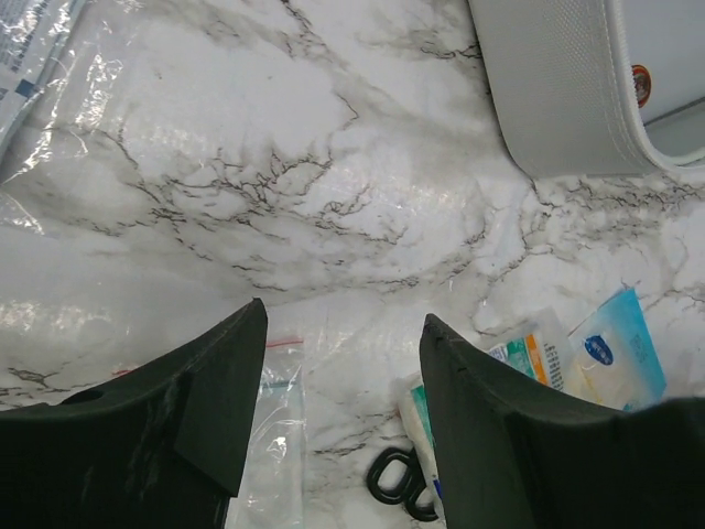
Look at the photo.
distance camera to the point at (378, 439): 25.5 cm
the point at (472, 278) z distance from camera: 25.9 cm
closer: the point at (56, 89) or the point at (501, 476): the point at (501, 476)
range to the point at (358, 427): 24.9 cm
